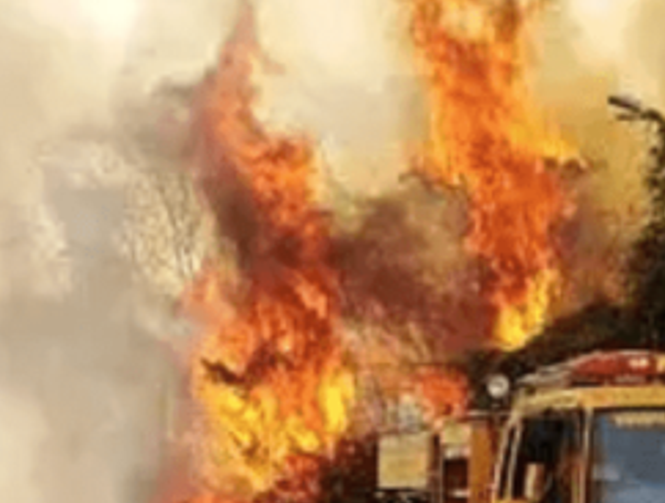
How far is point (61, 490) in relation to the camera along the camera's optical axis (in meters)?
71.2

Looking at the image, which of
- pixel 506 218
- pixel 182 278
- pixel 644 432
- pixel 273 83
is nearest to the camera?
pixel 644 432

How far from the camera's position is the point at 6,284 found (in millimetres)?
68272

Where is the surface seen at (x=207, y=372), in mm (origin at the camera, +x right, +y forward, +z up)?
(-2838, 47797, -2746)

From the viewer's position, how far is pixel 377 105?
5249cm

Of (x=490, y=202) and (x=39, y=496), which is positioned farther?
(x=39, y=496)

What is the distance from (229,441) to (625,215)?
10.6m

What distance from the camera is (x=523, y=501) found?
52.6 ft

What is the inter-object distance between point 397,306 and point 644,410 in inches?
1317

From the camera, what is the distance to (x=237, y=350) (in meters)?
48.3

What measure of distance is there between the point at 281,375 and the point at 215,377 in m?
1.71

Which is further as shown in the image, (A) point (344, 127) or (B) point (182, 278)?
(B) point (182, 278)

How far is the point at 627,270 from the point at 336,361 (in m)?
12.0

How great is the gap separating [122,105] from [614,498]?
4870cm

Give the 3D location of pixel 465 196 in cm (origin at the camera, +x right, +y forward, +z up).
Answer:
(288, 4520, 119)

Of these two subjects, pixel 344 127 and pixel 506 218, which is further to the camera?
pixel 344 127

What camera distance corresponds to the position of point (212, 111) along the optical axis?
53.2m

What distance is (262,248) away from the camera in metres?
48.7

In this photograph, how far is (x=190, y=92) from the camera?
2232 inches

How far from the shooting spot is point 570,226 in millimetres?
44797

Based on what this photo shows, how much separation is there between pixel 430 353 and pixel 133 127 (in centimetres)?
1704

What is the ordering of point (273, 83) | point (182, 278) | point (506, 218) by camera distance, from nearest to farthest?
1. point (506, 218)
2. point (273, 83)
3. point (182, 278)

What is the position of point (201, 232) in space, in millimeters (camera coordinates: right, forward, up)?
(-3656, 58894, 541)
